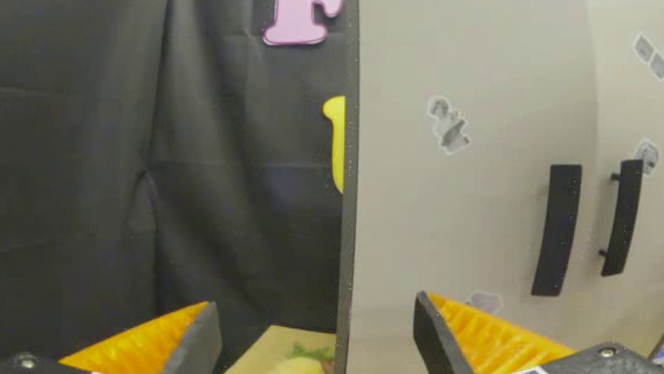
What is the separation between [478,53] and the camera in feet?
1.21

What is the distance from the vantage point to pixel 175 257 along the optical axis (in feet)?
3.56

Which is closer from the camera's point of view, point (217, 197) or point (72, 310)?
point (72, 310)

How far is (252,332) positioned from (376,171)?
0.93 metres

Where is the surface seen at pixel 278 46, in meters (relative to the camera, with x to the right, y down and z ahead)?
(-0.151, -0.448, 0.978)

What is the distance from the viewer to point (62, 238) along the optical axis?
741 mm

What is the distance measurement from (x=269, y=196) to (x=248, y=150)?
15.7 cm

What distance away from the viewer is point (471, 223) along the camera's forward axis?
1.305ft

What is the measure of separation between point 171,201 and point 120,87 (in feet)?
1.35

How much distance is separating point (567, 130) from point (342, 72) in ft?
2.35

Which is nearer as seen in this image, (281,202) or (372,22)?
(372,22)

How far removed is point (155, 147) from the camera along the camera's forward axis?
1.05 metres

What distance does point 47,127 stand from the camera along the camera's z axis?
2.207ft

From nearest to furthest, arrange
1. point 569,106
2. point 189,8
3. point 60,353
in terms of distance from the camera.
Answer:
1. point 569,106
2. point 60,353
3. point 189,8

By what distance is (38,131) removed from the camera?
0.65 m

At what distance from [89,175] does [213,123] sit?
1.292 feet

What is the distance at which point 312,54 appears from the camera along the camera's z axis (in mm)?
971

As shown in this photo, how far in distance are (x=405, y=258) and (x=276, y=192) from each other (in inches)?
25.67

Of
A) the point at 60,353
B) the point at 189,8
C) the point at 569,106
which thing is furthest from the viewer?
the point at 189,8

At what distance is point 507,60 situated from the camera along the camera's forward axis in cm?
36.3

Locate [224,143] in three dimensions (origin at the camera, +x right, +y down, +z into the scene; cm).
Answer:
(-30.5, -13.3, 102.2)

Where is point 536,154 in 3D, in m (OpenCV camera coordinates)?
(0.227, -0.030, 0.369)
